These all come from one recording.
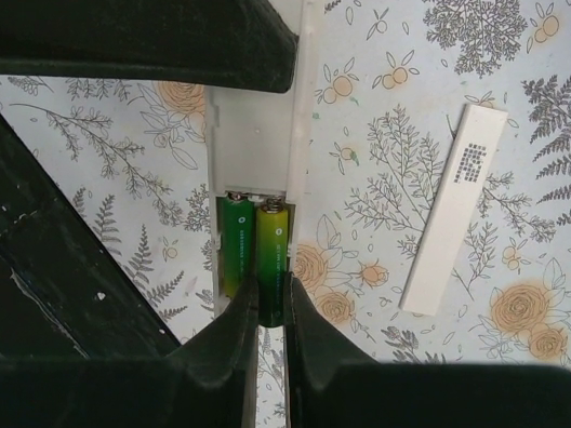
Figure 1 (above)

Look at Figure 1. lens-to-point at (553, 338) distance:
33 cm
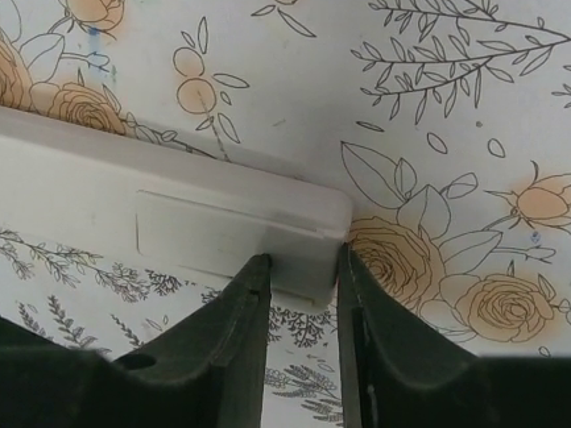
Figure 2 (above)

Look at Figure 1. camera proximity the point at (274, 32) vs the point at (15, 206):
the point at (274, 32)
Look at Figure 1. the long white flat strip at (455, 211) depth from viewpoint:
29 cm
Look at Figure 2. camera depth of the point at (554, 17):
12 cm
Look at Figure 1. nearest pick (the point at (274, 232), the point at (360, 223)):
the point at (274, 232)
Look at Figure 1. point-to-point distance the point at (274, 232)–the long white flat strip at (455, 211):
20 cm
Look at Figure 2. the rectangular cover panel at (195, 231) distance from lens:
15 cm
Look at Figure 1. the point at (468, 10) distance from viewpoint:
26 cm
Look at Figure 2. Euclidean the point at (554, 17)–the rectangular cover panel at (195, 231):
11 cm
